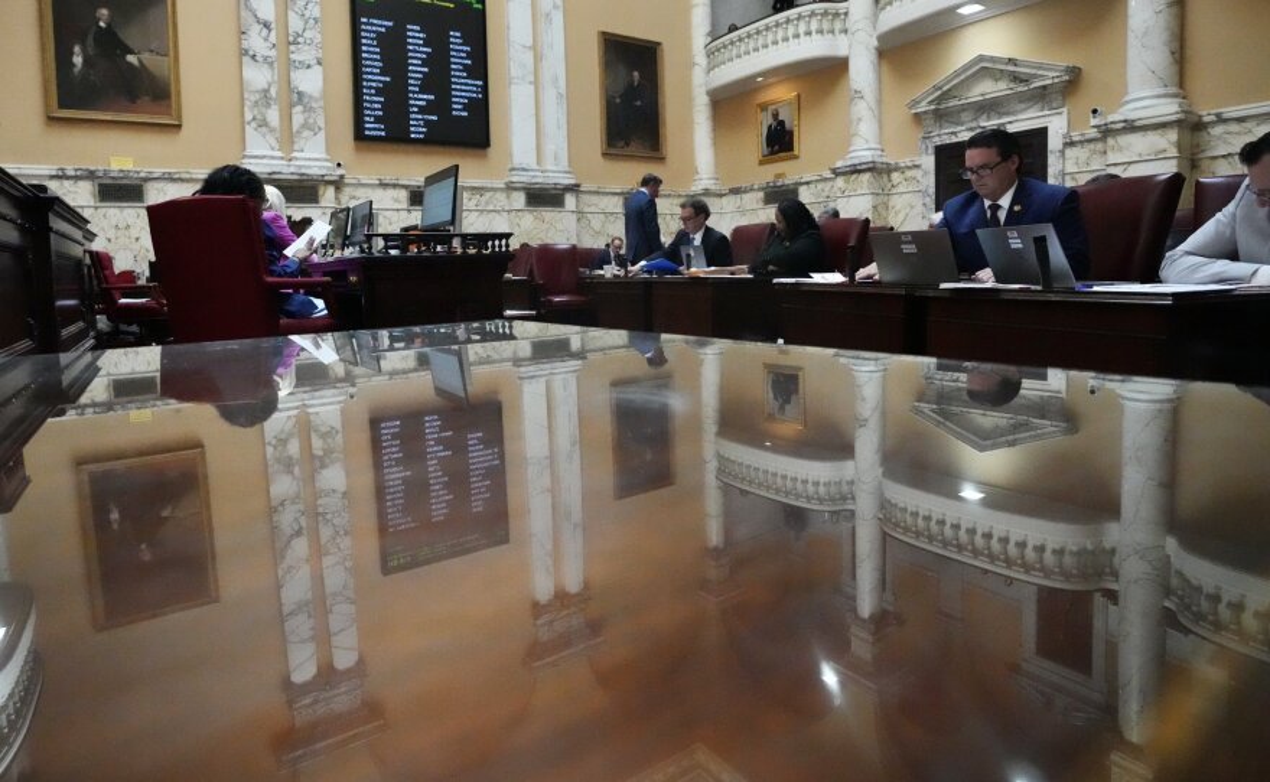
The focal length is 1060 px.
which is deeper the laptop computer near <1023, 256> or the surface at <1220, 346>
laptop computer near <1023, 256>
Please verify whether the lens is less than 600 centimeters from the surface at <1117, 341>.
yes
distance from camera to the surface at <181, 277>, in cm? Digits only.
454
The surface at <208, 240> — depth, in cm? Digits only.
454
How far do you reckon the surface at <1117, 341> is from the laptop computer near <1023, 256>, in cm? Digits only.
62
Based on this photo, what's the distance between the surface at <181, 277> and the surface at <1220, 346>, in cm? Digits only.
391
